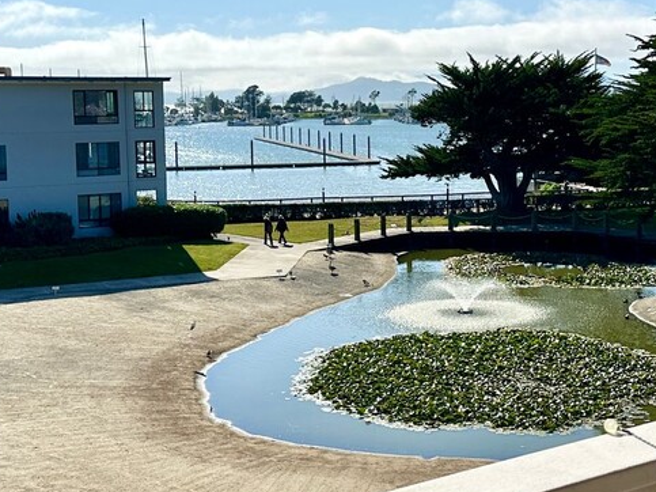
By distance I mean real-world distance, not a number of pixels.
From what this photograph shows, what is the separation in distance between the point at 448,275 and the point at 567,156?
11.4 metres

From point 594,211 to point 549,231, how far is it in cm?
205

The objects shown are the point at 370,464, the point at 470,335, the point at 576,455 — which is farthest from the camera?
the point at 470,335

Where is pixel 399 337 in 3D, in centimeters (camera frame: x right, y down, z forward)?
(163, 204, 2469)

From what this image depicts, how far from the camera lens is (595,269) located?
34186mm

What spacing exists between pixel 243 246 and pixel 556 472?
35878mm

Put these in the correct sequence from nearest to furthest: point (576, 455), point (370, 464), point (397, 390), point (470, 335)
point (576, 455) < point (370, 464) < point (397, 390) < point (470, 335)

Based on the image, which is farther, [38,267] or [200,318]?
[38,267]

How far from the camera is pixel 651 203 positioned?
107 feet

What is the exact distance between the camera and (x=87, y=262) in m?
33.6

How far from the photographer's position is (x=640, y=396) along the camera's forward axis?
19.6 metres

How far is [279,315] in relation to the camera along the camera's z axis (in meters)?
28.0

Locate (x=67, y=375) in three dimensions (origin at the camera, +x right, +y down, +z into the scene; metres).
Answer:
(-4.91, 2.45, 21.49)

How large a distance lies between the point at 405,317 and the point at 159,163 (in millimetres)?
15458

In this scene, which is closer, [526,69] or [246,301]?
[246,301]

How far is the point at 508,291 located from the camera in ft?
102

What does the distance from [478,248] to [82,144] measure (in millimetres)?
14367

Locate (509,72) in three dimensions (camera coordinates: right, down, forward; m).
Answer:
(7.26, -6.89, 43.34)

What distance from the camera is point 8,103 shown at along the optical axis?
3719 cm

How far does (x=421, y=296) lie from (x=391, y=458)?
14.6 meters

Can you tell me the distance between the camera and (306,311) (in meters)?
28.7

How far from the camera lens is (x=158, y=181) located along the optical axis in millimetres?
40151

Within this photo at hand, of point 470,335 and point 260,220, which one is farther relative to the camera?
point 260,220
